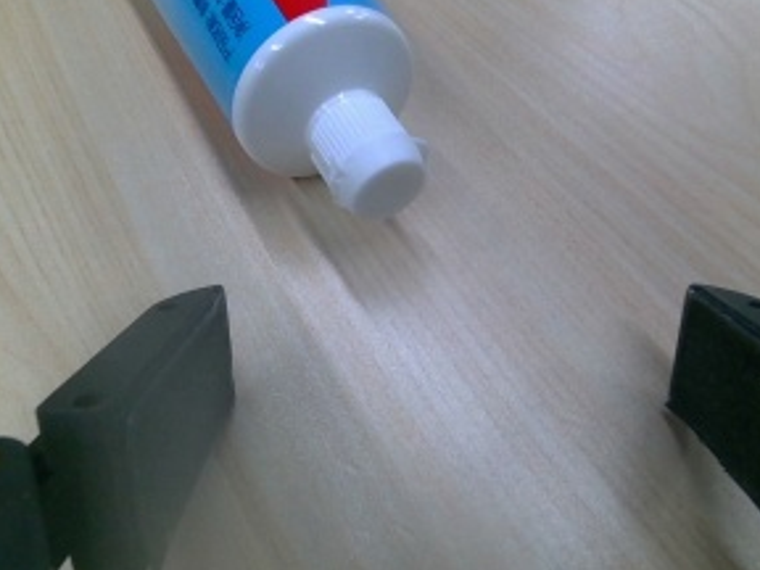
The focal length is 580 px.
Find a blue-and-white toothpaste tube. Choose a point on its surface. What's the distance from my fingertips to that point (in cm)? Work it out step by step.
Where the fingertips would meet: pixel (448, 317), depth ≈ 11.2 cm
Blue-and-white toothpaste tube: pixel (294, 40), depth ≈ 9.7 cm
Ahead = object depth − fingertip depth = 9.7 − 11.2 = -1.5 cm
Right of the fingertips ≈ -2.7 cm
Down from the fingertips ≈ -4.8 cm
Distance = √(ahead² + right² + down²) = √((-1.5)² + (-2.7)² + (-4.8)²) = 5.7 cm
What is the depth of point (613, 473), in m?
0.099
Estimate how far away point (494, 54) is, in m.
0.149
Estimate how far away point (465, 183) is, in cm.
12.9
